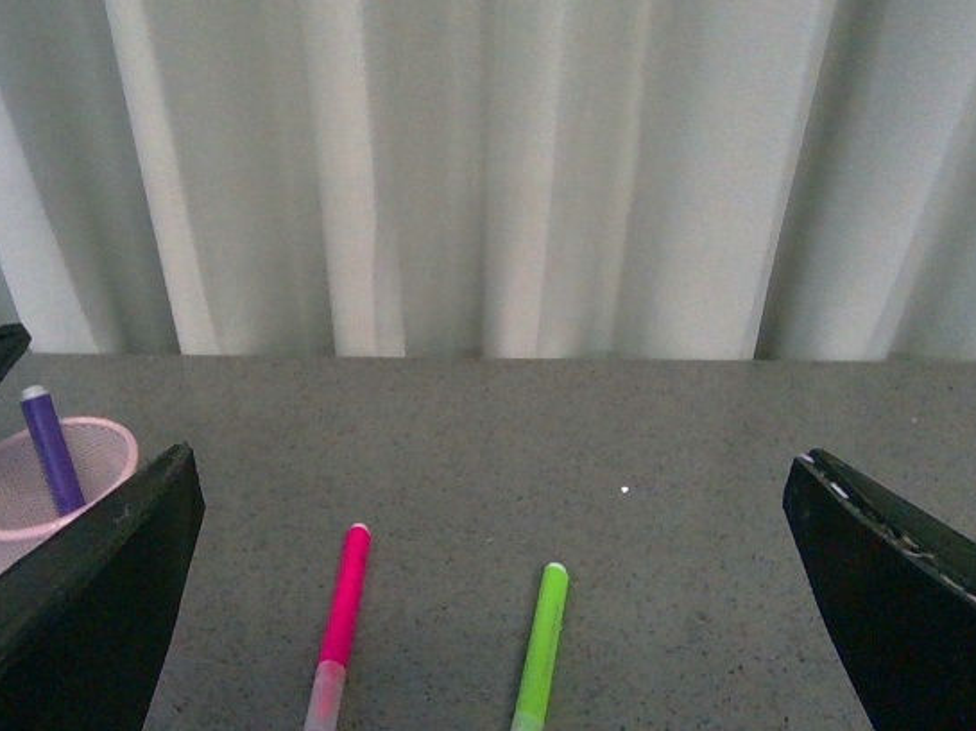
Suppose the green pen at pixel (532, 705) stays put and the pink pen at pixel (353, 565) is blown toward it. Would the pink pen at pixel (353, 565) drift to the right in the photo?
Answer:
yes
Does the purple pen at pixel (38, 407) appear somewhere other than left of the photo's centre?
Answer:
no
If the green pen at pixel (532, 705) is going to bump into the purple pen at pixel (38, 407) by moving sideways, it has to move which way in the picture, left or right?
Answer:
left
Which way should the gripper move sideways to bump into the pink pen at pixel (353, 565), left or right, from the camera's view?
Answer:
left
